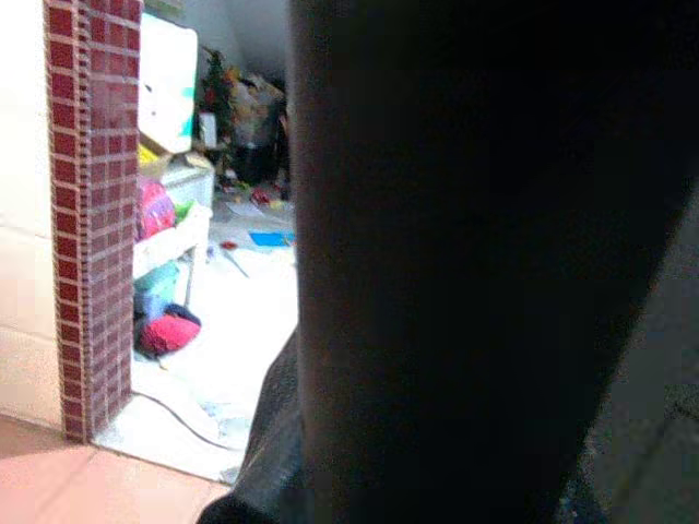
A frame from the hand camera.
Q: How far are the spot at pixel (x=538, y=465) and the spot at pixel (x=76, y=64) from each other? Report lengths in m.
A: 0.902 m
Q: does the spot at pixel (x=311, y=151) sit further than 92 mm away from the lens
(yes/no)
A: No
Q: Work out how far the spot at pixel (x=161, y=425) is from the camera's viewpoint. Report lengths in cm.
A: 114.8 cm
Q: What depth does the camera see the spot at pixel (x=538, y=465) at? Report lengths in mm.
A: 73 mm
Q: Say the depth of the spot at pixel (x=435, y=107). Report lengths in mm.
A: 67 mm
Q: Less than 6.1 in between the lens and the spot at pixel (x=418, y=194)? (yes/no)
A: Yes
